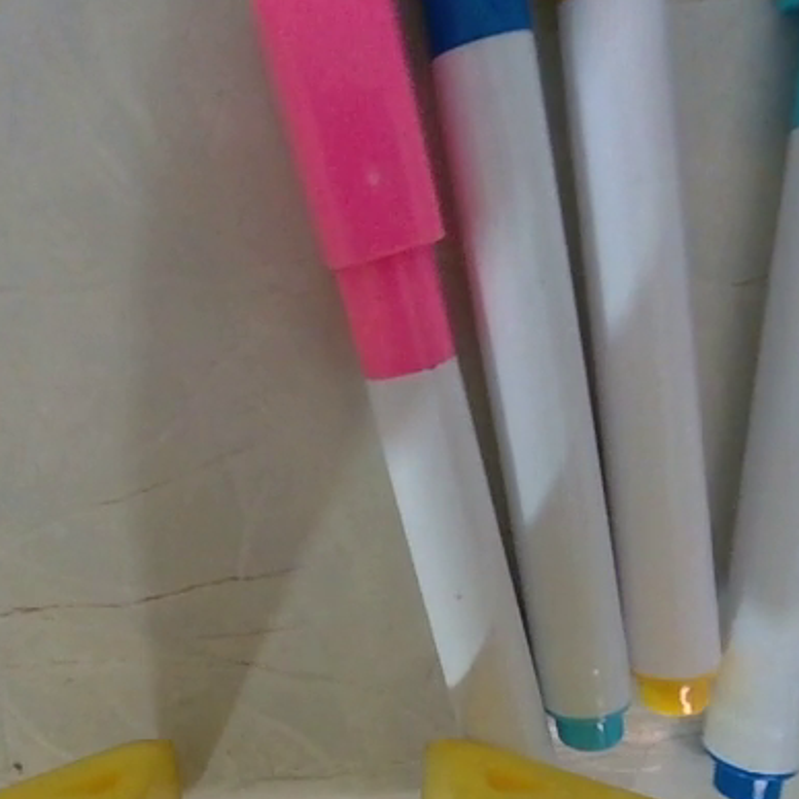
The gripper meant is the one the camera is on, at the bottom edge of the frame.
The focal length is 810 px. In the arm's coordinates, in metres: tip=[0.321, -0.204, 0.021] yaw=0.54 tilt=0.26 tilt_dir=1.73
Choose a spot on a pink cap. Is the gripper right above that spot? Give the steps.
Pink cap: pixel (332, 38)
Where the gripper would land: (298, 768)
Error right in the image ≈ 0.001 m
Error up in the image ≈ 0.076 m
Image right, in the arm's axes = (cos(yaw), sin(yaw)) = (cos(0.54), sin(0.54)) = (0.858, 0.514)
Image up, in the arm's axes = (-sin(yaw), cos(yaw)) = (-0.514, 0.858)
Move = error right × image right + error up × image up = 0.001 × (0.858, 0.514) + 0.076 × (-0.514, 0.858) = (-0.038, 0.066) m
Goal = tip + move = (0.321, -0.204) + (-0.038, 0.066) = (0.283, -0.138) m
Length of the move = √((-0.038)² + 0.066²) = 0.076 m
Lined up (within 0.02 m)? 0.076 ≥ 0.02, so no
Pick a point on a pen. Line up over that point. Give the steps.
Pen: pixel (610, 21)
Where the gripper would land: (298, 768)
Error right in the image ≈ 0.026 m
Error up in the image ≈ 0.079 m
Image right, in the arm's axes = (cos(yaw), sin(yaw)) = (cos(0.54), sin(0.54)) = (0.858, 0.514)
Image up, in the arm's axes = (-sin(yaw), cos(yaw)) = (-0.514, 0.858)
Move = error right × image right + error up × image up = 0.026 × (0.858, 0.514) + 0.079 × (-0.514, 0.858) = (-0.018, 0.081) m
Goal = tip + move = (0.321, -0.204) + (-0.018, 0.081) = (0.303, -0.123) m
Length of the move = √((-0.018)² + 0.081²) = 0.083 m
Lined up before the move (within 0.02 m)? 0.083 ≥ 0.02, so no
